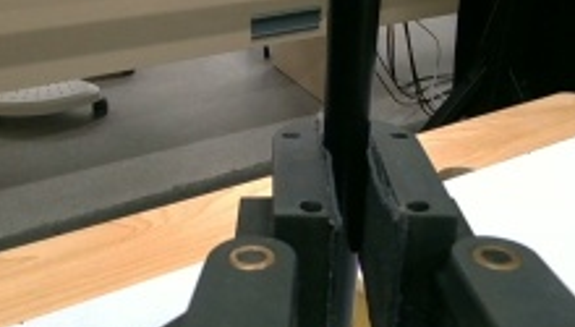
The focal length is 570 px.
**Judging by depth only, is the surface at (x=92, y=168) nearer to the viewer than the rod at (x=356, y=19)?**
No.

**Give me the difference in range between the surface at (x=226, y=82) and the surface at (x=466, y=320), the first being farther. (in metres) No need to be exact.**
Approx. 2.0 m.

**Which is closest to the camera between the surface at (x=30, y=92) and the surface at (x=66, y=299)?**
The surface at (x=66, y=299).

